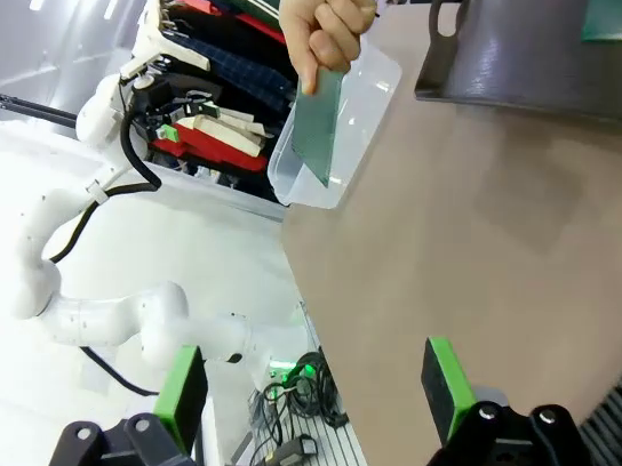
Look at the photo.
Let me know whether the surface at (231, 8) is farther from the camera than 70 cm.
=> Yep
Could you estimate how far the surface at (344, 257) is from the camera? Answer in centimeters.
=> 68.5 cm
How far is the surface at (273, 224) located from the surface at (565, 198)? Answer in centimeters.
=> 191.8 cm
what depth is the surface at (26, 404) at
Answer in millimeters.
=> 2036 mm
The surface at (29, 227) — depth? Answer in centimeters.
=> 72.8 cm
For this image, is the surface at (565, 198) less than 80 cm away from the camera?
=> Yep
